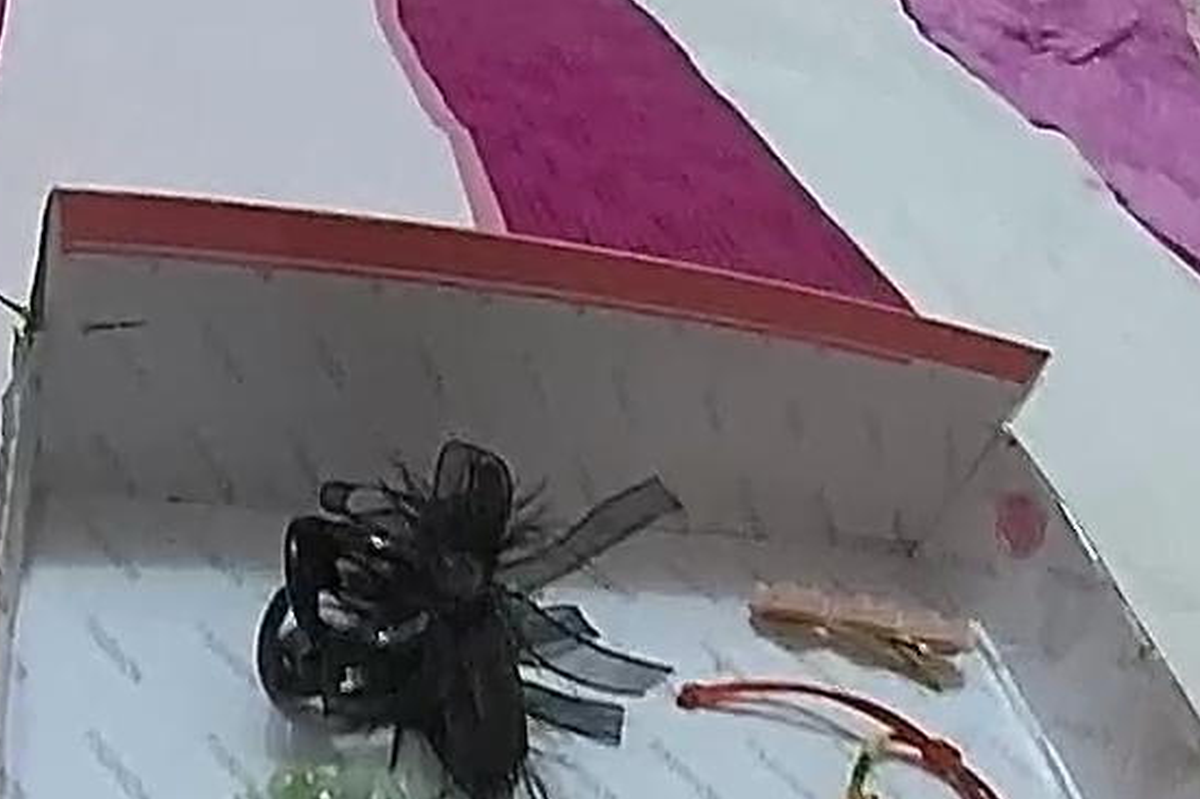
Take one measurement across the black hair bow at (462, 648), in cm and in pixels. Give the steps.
Physical size ≈ 7.1 cm
Edge pixels: (440, 765), (500, 456)
Size in the image = √((500 - 440)² + (765 - 456)²) = 315 px
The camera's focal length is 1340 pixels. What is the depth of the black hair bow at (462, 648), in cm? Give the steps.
Depth = focal length · physical size / size in the image = 1340 · 7.1 / 315 = 30.2 cm
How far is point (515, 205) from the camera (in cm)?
51.4
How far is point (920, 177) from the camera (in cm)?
69.0
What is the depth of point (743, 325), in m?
0.337
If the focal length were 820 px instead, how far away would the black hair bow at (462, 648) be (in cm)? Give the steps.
Depth = focal length · physical size / size in the image = 820 · 7.1 / 315 = 18.5 cm
